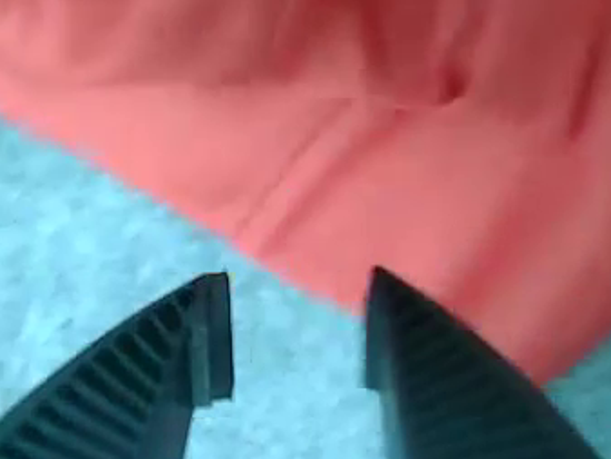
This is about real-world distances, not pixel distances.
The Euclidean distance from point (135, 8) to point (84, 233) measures sixty-two millimetres.
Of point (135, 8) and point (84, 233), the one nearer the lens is point (135, 8).
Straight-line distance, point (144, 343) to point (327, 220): seventy-nine millimetres.
